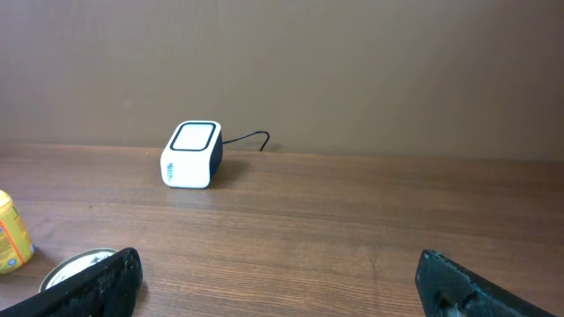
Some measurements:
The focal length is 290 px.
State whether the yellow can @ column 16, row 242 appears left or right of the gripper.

Left

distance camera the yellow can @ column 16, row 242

Approximately 338mm

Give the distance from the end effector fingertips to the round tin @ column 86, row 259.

Approximately 311mm

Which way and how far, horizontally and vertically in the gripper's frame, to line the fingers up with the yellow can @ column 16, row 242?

Left: 315mm / down: 162mm

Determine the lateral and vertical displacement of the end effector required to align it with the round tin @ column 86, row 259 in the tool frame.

Left: 212mm / down: 159mm

